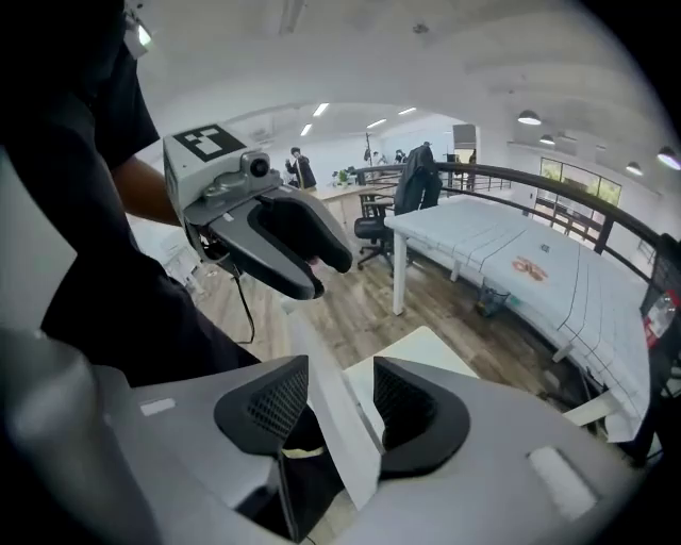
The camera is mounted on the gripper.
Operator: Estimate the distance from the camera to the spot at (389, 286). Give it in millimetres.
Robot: Approximately 1449 mm.
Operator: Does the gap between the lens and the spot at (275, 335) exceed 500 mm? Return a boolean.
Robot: True
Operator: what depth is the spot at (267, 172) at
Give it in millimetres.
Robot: The depth is 124 mm.
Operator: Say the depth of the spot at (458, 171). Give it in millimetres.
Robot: 1003 mm from the camera.
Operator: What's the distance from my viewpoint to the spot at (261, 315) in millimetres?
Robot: The camera is 1403 mm from the spot at (261, 315).
